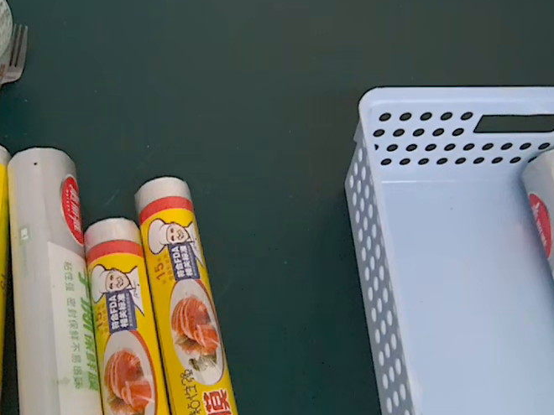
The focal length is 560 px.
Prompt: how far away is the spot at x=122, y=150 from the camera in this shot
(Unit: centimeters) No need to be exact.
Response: 45 centimeters.

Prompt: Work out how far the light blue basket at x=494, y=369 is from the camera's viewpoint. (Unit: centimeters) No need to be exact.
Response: 39 centimeters.

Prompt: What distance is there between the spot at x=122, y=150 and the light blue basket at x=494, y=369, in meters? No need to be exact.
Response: 0.31 meters.

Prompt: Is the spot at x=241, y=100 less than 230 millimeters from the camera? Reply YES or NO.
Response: NO.

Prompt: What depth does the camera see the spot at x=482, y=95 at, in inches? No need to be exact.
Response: 16 inches.

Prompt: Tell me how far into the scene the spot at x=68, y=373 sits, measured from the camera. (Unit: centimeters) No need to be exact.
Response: 31 centimeters.

